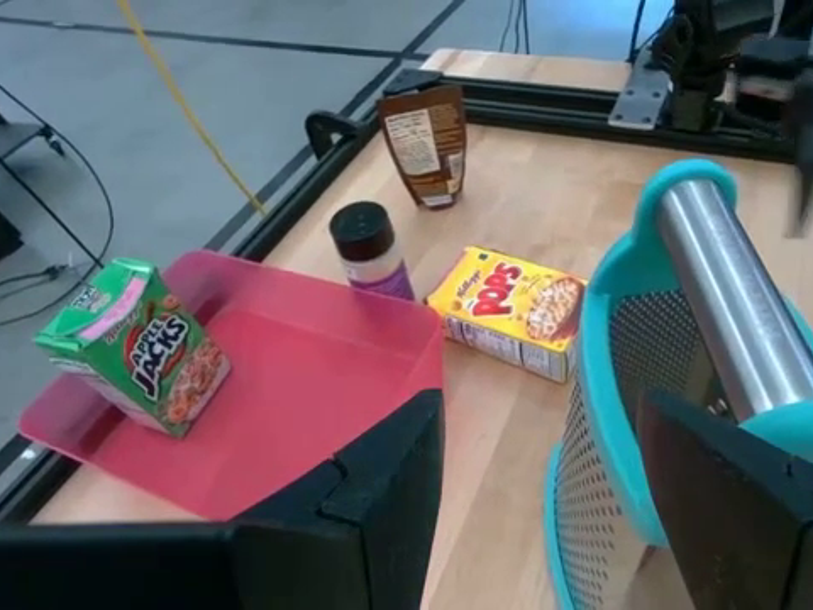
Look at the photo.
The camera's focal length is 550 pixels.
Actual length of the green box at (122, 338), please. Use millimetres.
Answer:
Roughly 123 millimetres.
